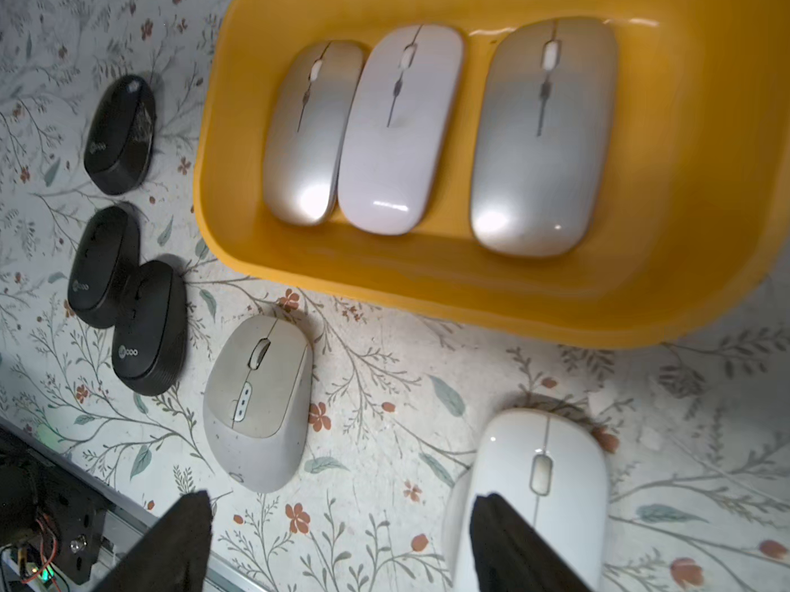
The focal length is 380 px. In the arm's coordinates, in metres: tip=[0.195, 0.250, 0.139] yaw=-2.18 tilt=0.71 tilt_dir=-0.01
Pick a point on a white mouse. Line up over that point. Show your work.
White mouse: pixel (541, 464)
Going straight down, the gripper lands at: (448, 417)
Gap right in the image ≈ 0.046 m
Gap up in the image ≈ -0.012 m
Image right, in the arm's axes = (cos(yaw), sin(yaw)) = (cos(-2.18), sin(-2.18)) = (-0.572, -0.820)
Image up, in the arm's axes = (-sin(yaw), cos(yaw)) = (0.820, -0.572)
Move = gap right · image right + gap up · image up = 0.046 · (-0.572, -0.820) + (-0.012) · (0.820, -0.572) = (-0.036, -0.031) m
Goal = tip + move = (0.195, 0.250) + (-0.036, -0.031) = (0.159, 0.219) m
Distance to move = √((-0.036)² + (-0.031)²) = 0.048 m
Lined up before the move (within 0.02 m)? 0.048 ≥ 0.02, so no
